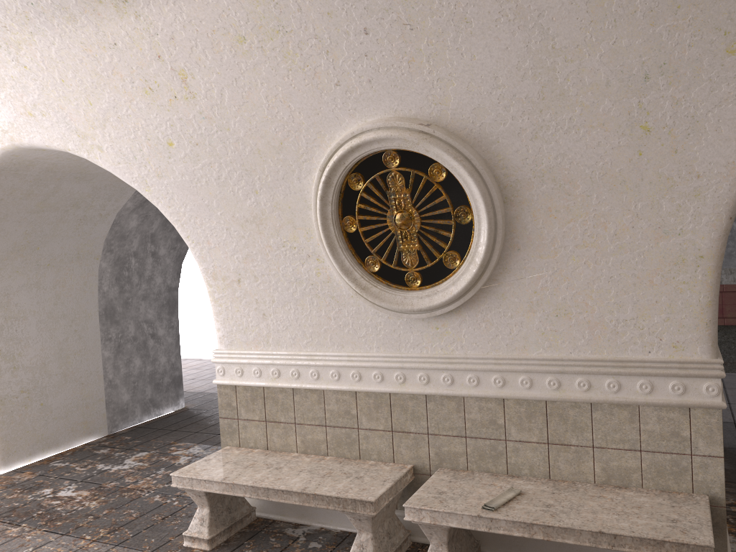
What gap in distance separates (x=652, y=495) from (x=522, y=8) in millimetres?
2598

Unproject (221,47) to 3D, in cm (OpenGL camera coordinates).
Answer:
(-84, 131, -366)

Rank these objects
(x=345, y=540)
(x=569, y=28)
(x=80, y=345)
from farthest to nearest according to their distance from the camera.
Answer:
(x=80, y=345) → (x=345, y=540) → (x=569, y=28)

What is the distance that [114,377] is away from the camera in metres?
7.29

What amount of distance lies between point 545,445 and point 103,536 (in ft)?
10.3

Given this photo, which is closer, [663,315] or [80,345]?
[663,315]

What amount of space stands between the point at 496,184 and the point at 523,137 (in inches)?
11.8

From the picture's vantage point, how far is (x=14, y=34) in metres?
4.00

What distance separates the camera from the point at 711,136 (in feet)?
10.0

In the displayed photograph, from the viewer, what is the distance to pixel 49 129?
15.0 feet

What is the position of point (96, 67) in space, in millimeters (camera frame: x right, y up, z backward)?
(-1720, 1319, -4041)

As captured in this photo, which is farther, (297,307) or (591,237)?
(297,307)

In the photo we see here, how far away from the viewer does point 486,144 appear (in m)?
3.49

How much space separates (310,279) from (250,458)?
134 centimetres

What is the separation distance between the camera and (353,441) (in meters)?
4.30

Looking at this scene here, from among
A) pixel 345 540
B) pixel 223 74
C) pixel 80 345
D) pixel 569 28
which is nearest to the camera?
pixel 569 28

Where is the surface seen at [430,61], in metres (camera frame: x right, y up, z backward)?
(0.33, 1.12, -3.33)

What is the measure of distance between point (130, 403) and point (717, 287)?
21.0ft

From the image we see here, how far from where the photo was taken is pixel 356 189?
391 cm

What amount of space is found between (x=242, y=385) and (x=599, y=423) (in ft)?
8.11

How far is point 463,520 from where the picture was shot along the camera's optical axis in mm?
3356

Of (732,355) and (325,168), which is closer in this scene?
(325,168)

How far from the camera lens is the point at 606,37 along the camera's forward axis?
9.78 ft
